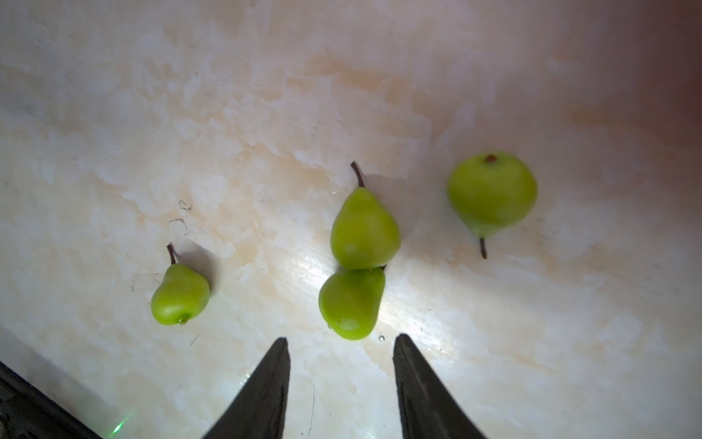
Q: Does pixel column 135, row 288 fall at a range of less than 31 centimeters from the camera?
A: yes
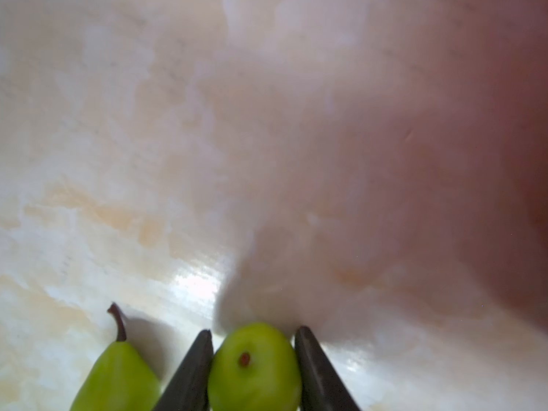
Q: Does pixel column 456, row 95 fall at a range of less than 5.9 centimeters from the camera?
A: no
